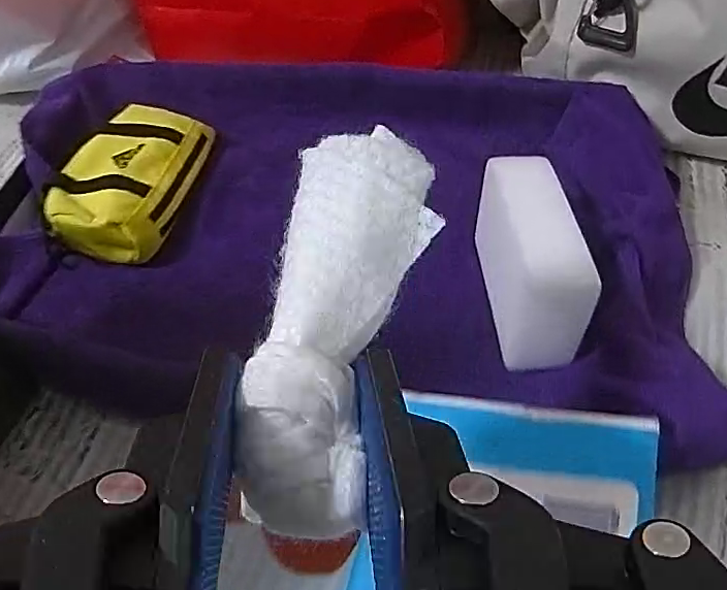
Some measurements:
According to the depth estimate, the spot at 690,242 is 30.4 cm from the camera.
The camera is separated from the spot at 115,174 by 30.9 cm.
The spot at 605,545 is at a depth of 7.7 cm.
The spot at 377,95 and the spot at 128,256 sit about 16.7 cm from each other.
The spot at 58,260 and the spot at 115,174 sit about 5.8 cm from each other.
